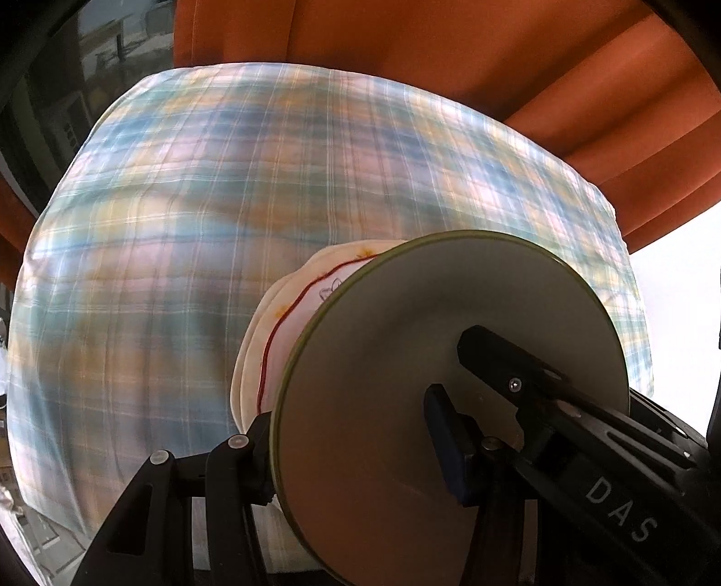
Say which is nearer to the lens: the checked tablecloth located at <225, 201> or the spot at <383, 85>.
the checked tablecloth located at <225, 201>
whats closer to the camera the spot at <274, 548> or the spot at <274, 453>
the spot at <274, 453>
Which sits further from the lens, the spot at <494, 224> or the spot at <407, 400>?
the spot at <494, 224>
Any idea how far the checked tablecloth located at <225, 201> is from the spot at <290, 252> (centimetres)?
7.5 cm
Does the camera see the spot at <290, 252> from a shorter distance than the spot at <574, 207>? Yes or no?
yes
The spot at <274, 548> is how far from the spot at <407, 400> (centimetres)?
15.2 cm
